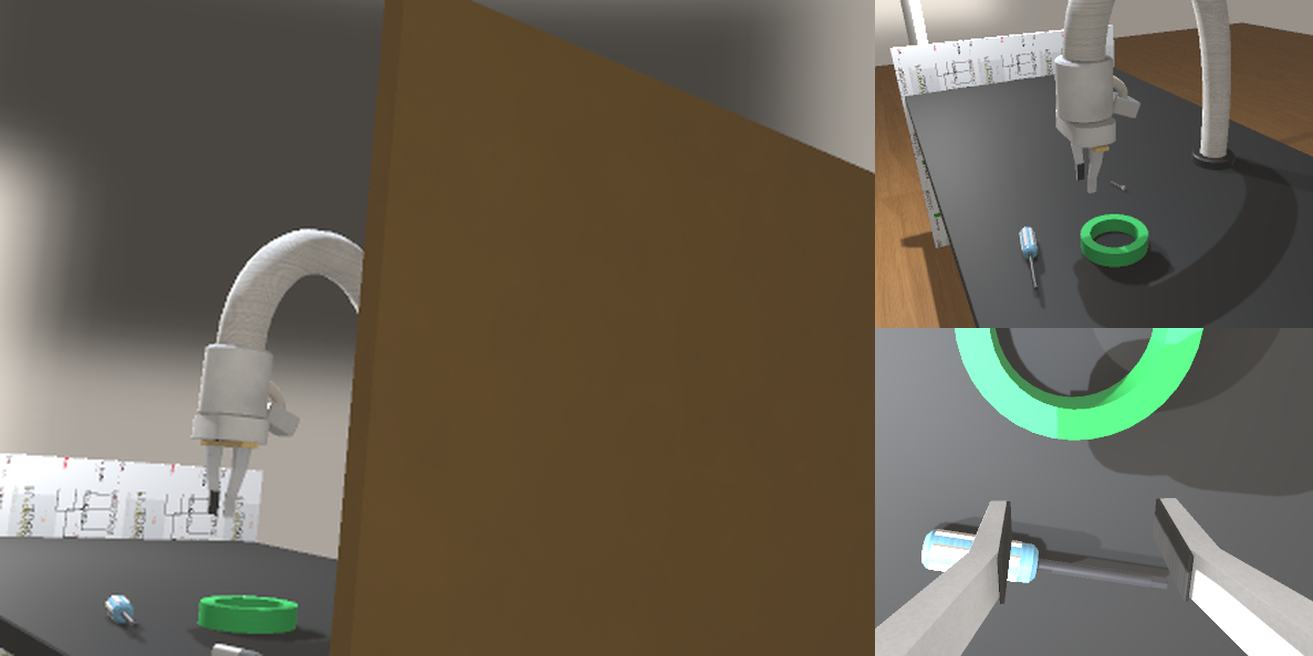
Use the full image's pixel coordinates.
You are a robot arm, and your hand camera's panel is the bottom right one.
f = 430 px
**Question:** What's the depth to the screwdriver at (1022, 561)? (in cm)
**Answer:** About 23.0cm from the camera.

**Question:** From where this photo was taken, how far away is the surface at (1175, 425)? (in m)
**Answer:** I'd say 0.227m.

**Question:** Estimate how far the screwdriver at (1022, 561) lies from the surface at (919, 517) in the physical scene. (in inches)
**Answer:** The distance is about 2.5in.

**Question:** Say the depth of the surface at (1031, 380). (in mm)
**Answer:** It's 207mm away.

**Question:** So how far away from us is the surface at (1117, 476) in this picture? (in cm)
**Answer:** That's 23.6cm.

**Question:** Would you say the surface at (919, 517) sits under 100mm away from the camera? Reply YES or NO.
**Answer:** NO

